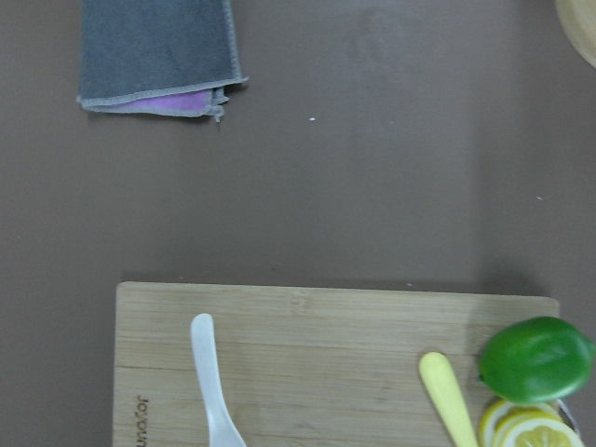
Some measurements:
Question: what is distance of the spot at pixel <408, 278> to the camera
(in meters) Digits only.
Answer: 0.330

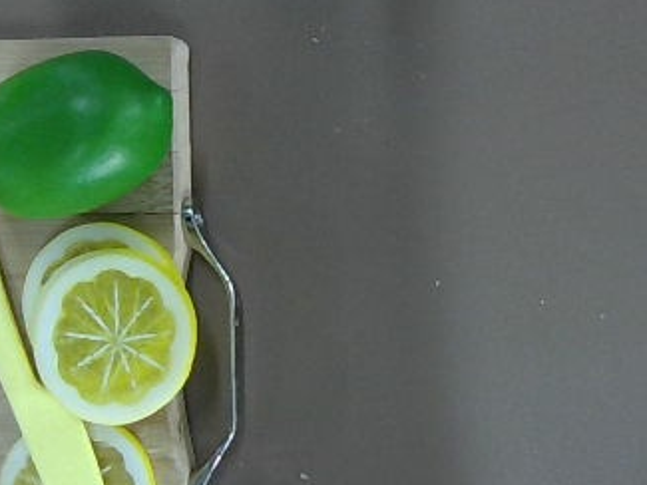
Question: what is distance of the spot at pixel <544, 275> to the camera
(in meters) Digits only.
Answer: 0.333

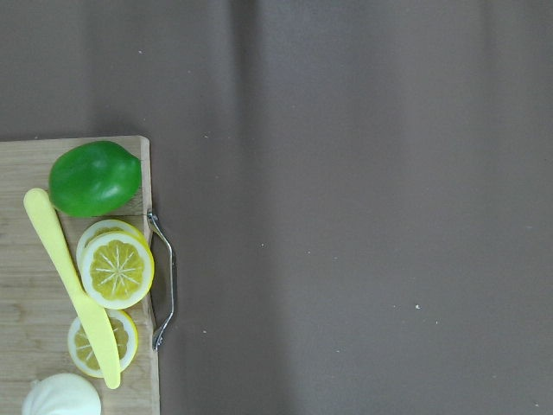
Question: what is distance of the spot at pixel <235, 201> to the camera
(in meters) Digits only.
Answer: 0.333

